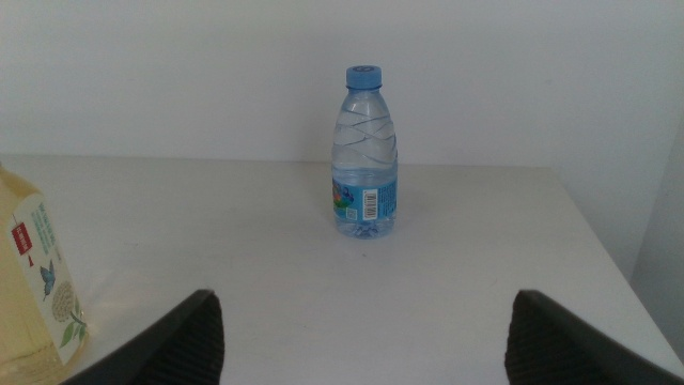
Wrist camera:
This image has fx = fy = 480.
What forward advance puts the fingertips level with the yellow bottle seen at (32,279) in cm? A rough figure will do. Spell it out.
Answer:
sixteen centimetres
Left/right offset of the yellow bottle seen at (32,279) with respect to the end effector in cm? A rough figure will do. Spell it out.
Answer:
left by twenty centimetres
